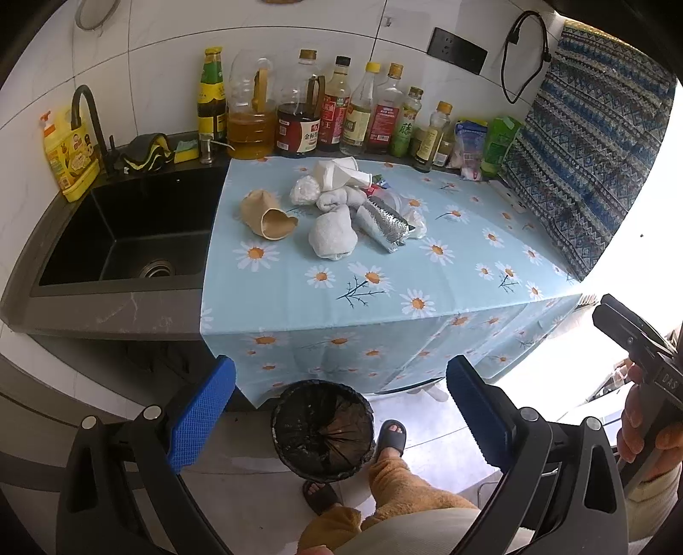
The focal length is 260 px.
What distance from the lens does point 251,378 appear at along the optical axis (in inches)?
18.14

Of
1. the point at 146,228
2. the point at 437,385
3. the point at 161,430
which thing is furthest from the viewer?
the point at 437,385

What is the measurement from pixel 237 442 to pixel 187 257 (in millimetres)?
783

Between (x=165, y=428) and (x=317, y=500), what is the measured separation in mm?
1079

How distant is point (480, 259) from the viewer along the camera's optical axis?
1.516 ft

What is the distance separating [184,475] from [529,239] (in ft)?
4.855

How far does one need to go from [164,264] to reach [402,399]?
110.7 cm

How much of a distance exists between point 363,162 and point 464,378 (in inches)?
23.66

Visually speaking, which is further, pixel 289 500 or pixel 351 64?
pixel 289 500

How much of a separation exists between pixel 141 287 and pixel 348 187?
374 millimetres

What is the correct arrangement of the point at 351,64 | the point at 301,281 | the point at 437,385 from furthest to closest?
the point at 437,385
the point at 351,64
the point at 301,281

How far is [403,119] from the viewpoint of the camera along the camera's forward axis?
1.847ft

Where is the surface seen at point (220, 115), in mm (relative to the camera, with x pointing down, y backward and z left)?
(-380, -453, 272)

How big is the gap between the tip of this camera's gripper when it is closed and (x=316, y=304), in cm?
21.4

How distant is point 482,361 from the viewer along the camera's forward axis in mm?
788

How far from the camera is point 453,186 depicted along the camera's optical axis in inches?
24.44

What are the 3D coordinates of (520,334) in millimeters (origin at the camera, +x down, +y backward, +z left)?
(144, -649, -528)

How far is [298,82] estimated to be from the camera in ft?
1.401

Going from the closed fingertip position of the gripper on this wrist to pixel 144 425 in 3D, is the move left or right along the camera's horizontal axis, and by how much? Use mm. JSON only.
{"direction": "left", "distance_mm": 63}

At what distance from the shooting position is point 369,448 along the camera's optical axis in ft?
1.733

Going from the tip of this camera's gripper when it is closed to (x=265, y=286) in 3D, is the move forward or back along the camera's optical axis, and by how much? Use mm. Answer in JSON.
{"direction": "forward", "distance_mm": 212}

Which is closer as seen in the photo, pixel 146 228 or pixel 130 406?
pixel 146 228

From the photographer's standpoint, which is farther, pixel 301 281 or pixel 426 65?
pixel 426 65

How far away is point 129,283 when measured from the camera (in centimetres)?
29.8

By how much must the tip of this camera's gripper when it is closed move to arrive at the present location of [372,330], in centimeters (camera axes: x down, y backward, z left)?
(2.7, -23.2, -4.1)

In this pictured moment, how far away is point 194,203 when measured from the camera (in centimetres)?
54.3

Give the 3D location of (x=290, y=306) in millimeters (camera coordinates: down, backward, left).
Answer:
(27, -332, 66)
